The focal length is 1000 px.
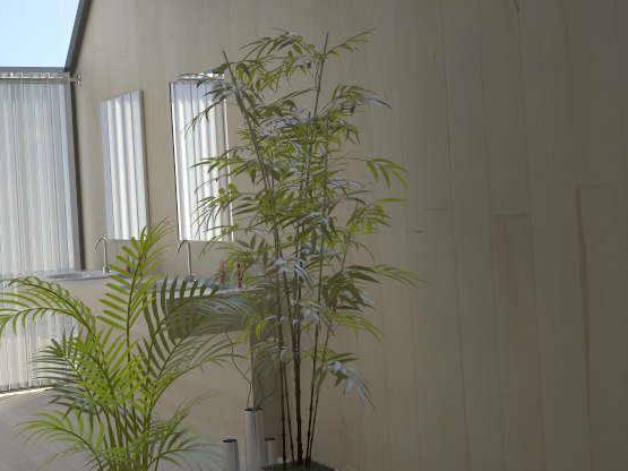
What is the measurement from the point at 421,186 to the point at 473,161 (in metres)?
0.29

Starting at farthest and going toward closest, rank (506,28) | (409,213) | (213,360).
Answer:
(409,213)
(506,28)
(213,360)

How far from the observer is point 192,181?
5.23m

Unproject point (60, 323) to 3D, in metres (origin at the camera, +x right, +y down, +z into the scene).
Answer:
(-1.69, 0.59, 6.57)

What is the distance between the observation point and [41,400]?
618 centimetres

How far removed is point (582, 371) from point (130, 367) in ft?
4.38

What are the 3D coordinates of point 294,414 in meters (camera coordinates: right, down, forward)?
(-0.09, 0.80, 4.50)

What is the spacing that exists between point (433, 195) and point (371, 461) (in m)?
1.14

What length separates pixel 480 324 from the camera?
3415 mm

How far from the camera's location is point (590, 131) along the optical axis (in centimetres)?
296

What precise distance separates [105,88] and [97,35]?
0.36 metres

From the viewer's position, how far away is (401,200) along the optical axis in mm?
3544

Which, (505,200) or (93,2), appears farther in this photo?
(93,2)

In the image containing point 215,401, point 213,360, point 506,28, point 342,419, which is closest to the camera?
point 213,360

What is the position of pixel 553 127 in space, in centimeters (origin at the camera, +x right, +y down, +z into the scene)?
(71, -33, 307)

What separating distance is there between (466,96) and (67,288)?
2892 millimetres

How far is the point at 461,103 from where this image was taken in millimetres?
3411

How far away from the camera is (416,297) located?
145 inches

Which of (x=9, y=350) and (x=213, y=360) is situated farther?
(x=9, y=350)

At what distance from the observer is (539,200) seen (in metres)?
3.15

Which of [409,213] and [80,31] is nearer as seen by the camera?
[409,213]

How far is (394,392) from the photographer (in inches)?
152

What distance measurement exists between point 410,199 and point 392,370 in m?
0.66
